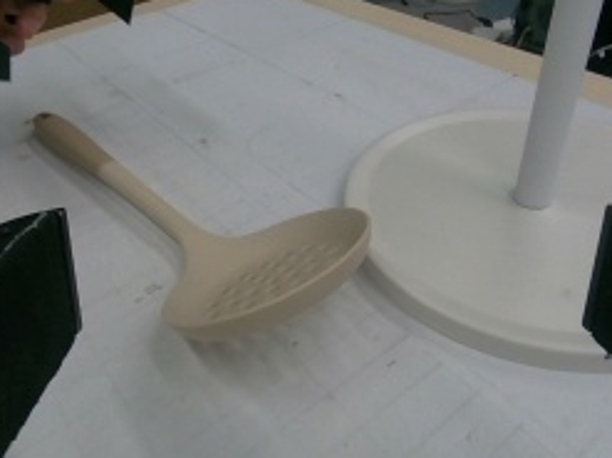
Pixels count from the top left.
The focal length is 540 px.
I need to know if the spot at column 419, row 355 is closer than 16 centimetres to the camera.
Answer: No.
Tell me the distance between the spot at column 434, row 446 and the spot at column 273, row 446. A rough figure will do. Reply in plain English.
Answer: Looks like 6 centimetres.
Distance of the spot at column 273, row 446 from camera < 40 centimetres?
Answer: Yes.
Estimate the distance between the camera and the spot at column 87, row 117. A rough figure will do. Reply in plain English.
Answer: I'd say 43 centimetres.
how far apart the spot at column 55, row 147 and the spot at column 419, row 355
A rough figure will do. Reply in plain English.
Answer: Approximately 30 centimetres.
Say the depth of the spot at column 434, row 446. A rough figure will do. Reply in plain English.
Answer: That's 21 centimetres.
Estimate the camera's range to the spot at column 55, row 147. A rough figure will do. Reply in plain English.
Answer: It's roughly 38 centimetres from the lens.
